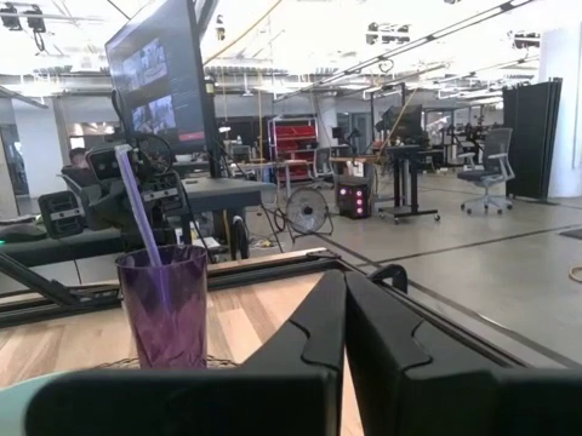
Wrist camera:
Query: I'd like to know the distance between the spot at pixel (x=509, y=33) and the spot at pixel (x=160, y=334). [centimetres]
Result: 712
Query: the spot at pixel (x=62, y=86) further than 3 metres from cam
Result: yes
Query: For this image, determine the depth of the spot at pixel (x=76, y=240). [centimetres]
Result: 102
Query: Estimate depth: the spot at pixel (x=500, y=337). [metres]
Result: 2.06
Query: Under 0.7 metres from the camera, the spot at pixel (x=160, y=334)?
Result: yes
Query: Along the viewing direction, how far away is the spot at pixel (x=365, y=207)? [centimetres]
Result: 505
